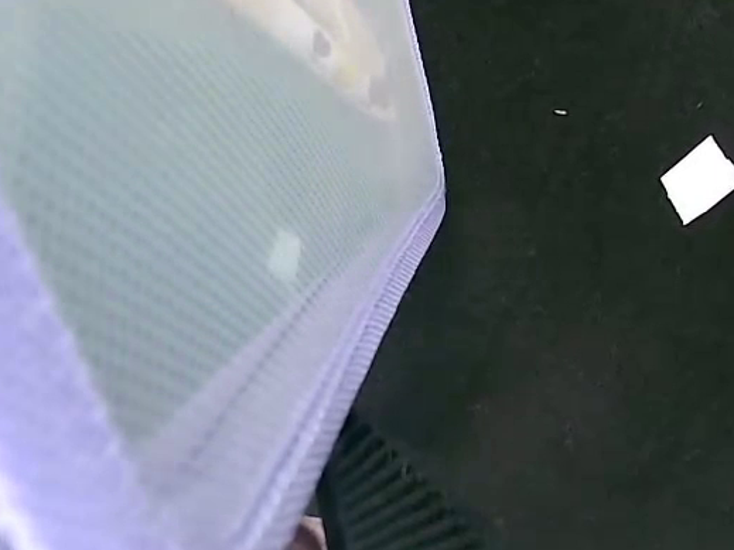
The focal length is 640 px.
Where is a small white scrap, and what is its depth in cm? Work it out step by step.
Location: (700, 181)
Opposite edges: (682, 160), (716, 203)
Size in the image = sqrt((716 - 682)**2 + (203 - 160)**2) = 55 px
Actual size ~ 2.1 cm
Distance = focal length * actual size / size in the image = 640 * 2.1 / 55 = 24.4 cm
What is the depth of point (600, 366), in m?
0.257
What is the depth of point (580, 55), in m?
0.225
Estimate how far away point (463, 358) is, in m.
0.256
